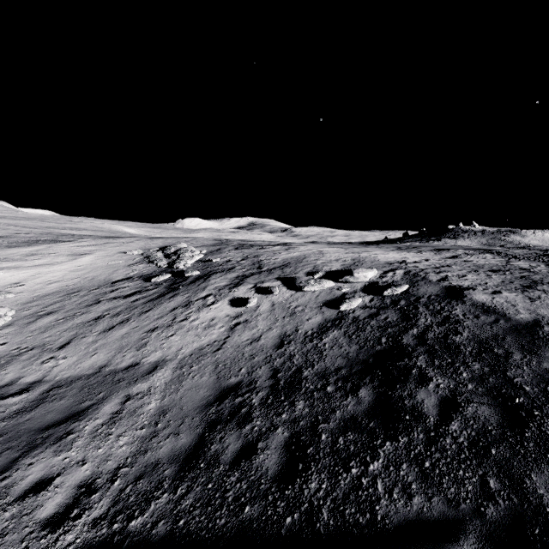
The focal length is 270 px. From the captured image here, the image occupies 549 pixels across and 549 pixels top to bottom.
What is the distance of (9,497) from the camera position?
5375mm

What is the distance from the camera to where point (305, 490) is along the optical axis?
4734mm

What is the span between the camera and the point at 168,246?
2248 cm

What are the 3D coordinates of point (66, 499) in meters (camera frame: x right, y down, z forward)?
(-4.02, 4.35, 5.31)

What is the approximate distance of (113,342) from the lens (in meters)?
10.8

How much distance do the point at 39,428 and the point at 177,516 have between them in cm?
497

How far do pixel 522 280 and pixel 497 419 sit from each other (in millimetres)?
9285

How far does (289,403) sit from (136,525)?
3.56 m

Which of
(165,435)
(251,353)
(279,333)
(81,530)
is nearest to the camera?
(81,530)

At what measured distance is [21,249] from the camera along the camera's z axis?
23.0 meters

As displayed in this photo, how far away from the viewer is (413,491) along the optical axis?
14.4ft

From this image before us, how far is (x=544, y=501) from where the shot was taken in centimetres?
390

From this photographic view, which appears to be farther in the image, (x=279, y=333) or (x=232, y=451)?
(x=279, y=333)

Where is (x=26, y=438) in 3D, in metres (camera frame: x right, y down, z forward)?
(-6.15, 4.07, 6.79)

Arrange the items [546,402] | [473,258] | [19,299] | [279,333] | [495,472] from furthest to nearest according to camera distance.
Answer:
[473,258]
[19,299]
[279,333]
[546,402]
[495,472]

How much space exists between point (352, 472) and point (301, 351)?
3.86 meters

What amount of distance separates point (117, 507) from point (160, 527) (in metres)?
1.11

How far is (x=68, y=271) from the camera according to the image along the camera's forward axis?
18.9 metres

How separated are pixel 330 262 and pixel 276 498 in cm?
1296

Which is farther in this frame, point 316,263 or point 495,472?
point 316,263

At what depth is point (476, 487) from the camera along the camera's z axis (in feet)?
14.0

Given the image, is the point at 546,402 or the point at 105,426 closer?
the point at 546,402

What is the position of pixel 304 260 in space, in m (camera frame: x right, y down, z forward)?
(1.84, -0.88, 17.05)
